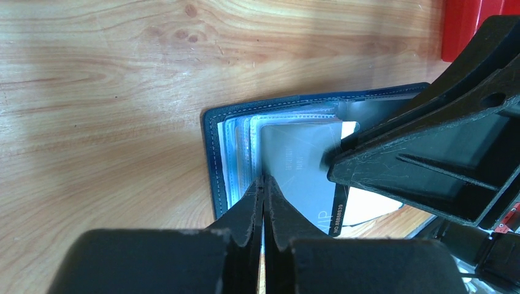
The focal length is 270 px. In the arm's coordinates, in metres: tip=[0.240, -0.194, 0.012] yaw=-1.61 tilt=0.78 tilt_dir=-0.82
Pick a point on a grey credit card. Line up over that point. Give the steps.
Grey credit card: pixel (297, 144)
Spot straight below the gripper: (246, 169)
Error right in the image ≈ 0.018 m
Error up in the image ≈ 0.020 m
Image right, in the arm's axes = (cos(yaw), sin(yaw)) = (cos(-1.61), sin(-1.61)) = (-0.039, -0.999)
Image up, in the arm's axes = (-sin(yaw), cos(yaw)) = (0.999, -0.039)
Move = error right × image right + error up × image up = 0.018 × (-0.039, -0.999) + 0.020 × (0.999, -0.039) = (0.019, -0.019) m
Goal = tip + move = (0.240, -0.194) + (0.019, -0.019) = (0.259, -0.213) m
Distance to move = √(0.019² + (-0.019)²) = 0.027 m
Lined up to begin with (within 0.02 m)? 0.027 ≥ 0.02, so no
